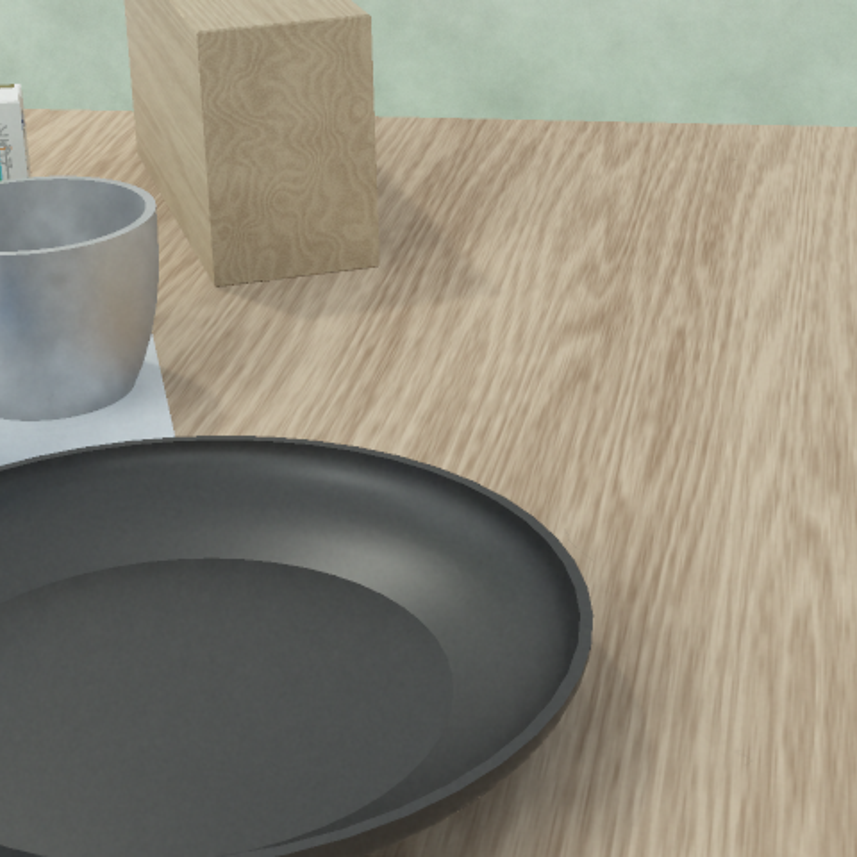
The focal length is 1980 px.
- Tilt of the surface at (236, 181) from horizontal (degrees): 90°
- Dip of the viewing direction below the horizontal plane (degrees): 24°
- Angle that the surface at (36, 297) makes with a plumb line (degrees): 2°
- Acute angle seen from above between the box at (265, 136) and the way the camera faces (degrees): 16°
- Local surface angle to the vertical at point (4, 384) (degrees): 18°
